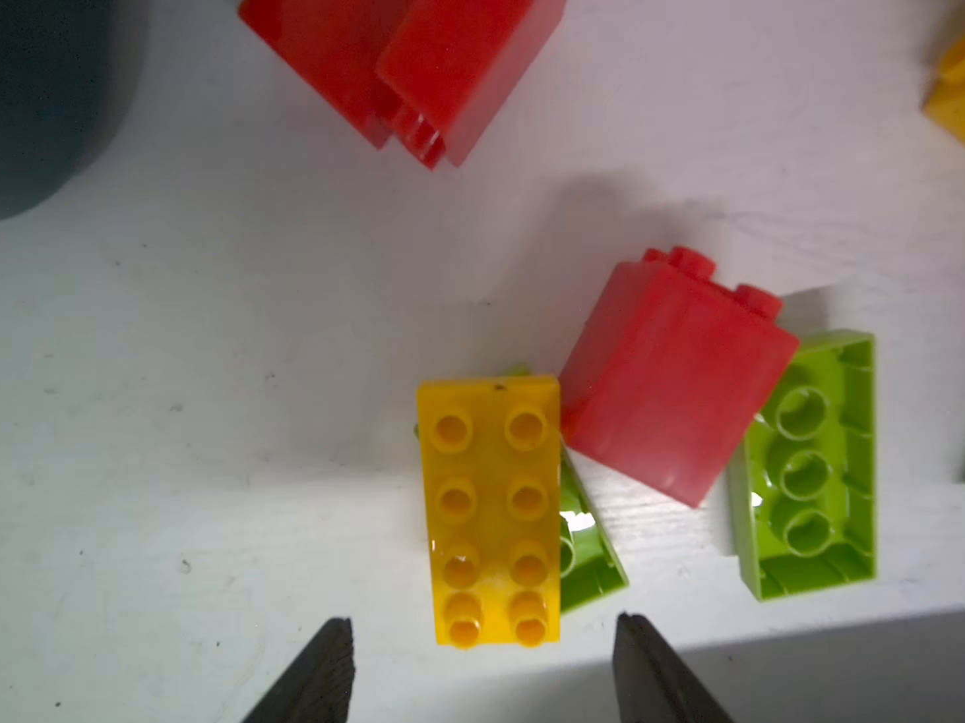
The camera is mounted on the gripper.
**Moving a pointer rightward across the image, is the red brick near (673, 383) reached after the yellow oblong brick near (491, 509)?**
yes

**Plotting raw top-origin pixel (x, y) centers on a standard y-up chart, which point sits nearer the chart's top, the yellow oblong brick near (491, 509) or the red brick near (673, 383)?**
the yellow oblong brick

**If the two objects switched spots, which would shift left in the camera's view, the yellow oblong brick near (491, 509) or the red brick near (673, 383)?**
the red brick

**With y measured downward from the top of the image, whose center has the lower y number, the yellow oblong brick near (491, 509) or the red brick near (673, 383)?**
the red brick

